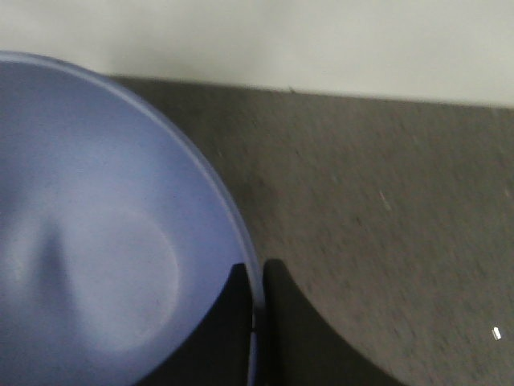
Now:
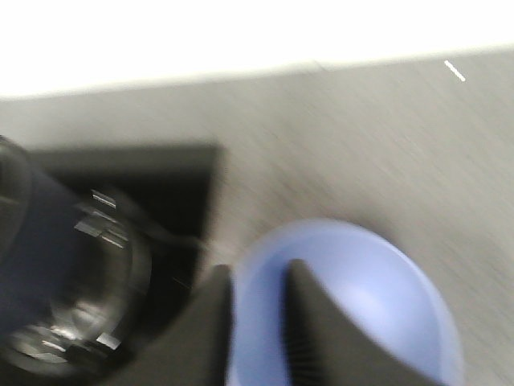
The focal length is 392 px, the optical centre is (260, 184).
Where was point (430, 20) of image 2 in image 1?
[414, 55]
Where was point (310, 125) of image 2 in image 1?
[269, 151]
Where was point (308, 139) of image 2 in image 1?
[266, 168]
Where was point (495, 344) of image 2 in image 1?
out of view
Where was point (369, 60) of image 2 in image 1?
[340, 83]
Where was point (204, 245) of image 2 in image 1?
hidden
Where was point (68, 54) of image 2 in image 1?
out of view
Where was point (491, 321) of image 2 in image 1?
out of view
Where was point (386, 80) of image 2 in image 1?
[356, 110]
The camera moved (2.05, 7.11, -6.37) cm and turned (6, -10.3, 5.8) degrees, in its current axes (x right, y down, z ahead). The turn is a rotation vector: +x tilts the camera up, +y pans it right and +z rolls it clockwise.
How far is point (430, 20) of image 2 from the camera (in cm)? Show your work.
Same point in image 1: (414, 55)
Lens distortion: small
Corrected for the turn = (414, 55) rotated by (-6, 10.3, -5.8) degrees = (483, 71)
Disparity in x = 483 − 430 = 53 px
Pixels from centre = 483 − 260 = 223 px
Depth = (focal length × move right − pixels from centre × move ahead) ÷ disparity = (392 × 2.05 − 223 × (-6.37)) ÷ 53 = (803.6 − (-1420.51)) ÷ 53 = 2224.11 ÷ 53 = 42.0 cm
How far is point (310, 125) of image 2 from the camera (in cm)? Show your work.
Same point in image 1: (269, 151)
Lens distortion: small
Corrected for the turn = (269, 151) rotated by (-6, 10.3, -5.8) degrees = (339, 188)
Disparity in y = 188 − 125 = 63 px
Pixels from centre = 188 − 184 = 4 px
Depth = (focal length × move down − pixels from centre × move ahead) ÷ disparity = (392 × 7.11 − 4 × (-6.37)) ÷ 63 = (2787.12 − (-25.48)) ÷ 63 = 2812.6 ÷ 63 = 44.6 cm
